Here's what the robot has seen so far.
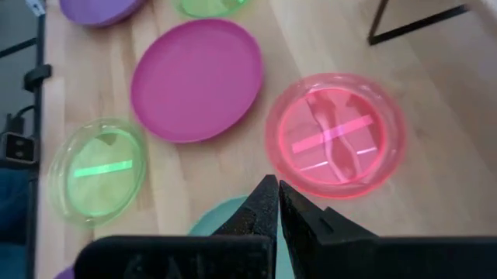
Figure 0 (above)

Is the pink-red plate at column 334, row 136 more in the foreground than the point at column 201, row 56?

Yep

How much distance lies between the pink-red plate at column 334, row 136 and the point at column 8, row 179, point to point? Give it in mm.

717

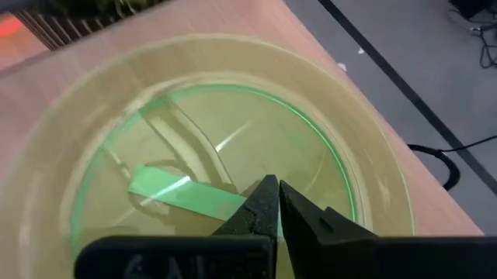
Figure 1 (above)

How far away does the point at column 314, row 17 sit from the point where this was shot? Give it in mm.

1303

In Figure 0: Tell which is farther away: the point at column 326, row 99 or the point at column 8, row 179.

point at column 8, row 179

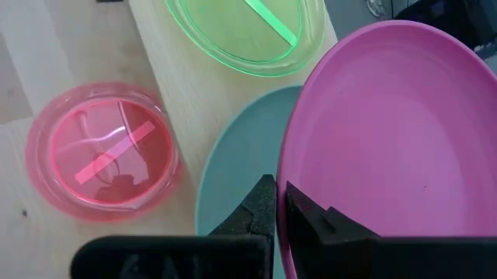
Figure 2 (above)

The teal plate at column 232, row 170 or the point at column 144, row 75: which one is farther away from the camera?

point at column 144, row 75

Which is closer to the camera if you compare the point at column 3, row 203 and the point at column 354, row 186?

point at column 354, row 186

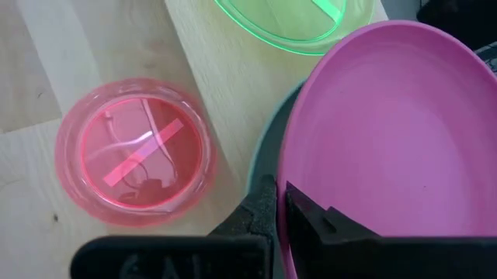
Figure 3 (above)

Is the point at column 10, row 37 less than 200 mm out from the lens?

Nope

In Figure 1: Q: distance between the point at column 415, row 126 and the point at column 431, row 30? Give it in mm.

614

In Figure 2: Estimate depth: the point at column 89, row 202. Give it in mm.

269

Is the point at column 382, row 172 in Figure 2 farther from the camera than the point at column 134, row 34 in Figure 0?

Nope

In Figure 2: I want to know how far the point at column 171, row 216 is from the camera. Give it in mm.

306

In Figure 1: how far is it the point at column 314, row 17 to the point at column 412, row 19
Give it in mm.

585

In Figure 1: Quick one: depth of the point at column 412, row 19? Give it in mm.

1396

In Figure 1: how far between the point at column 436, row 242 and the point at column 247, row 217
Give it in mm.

44

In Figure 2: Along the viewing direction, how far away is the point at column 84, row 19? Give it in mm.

293

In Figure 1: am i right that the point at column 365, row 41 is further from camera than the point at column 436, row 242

Yep

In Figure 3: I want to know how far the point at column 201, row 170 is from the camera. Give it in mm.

291

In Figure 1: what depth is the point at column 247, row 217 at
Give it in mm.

69

